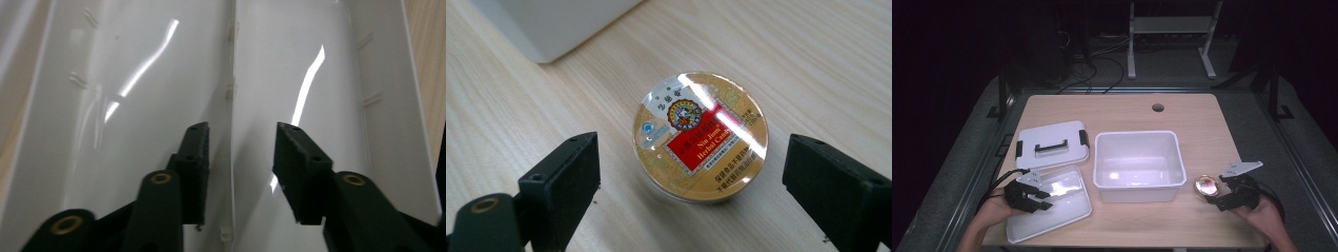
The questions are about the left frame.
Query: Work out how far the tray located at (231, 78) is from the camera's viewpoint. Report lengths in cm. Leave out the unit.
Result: 14.0
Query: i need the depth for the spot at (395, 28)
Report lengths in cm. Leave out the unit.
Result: 12.5
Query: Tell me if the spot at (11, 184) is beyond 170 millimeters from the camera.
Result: no
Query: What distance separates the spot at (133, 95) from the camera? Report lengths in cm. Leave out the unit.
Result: 13.4
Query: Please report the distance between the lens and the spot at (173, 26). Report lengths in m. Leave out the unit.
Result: 0.145
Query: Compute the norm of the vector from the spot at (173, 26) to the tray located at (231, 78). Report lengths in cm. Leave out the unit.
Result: 5.0
